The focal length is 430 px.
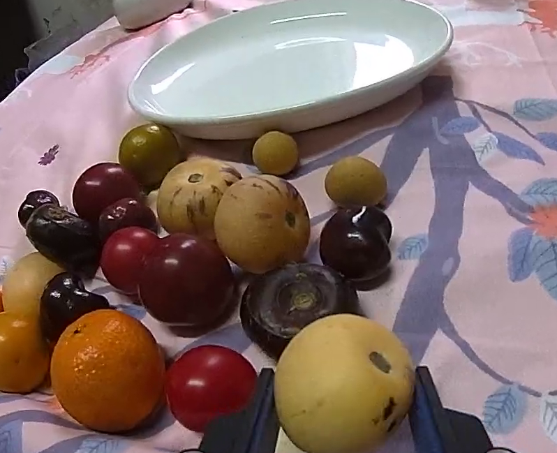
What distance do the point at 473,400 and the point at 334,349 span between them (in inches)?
2.50

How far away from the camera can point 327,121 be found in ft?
0.803

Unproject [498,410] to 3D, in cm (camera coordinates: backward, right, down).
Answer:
(-12.0, 7.2, 6.1)

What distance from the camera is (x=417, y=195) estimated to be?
0.672ft

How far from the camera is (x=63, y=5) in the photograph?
1.430 meters

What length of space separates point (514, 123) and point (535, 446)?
191mm

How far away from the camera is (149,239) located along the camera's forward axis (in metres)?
0.196

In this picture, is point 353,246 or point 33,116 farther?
point 33,116

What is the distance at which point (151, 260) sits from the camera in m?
0.171

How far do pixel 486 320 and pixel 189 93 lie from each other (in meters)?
0.292

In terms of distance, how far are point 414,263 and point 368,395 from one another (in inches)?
3.68

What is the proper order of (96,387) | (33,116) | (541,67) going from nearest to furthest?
(96,387) → (541,67) → (33,116)

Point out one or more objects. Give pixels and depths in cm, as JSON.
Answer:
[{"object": "white plate", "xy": [291, 64], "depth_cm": 34.4}, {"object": "yellow fruit", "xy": [345, 387], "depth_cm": 9.4}]

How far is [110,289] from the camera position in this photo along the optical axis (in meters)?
0.207

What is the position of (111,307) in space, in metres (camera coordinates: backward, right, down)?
(-0.196, -0.082, 0.037)

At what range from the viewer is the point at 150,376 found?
5.60 inches

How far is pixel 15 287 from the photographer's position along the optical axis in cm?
19.2

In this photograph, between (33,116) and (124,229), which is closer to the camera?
(124,229)
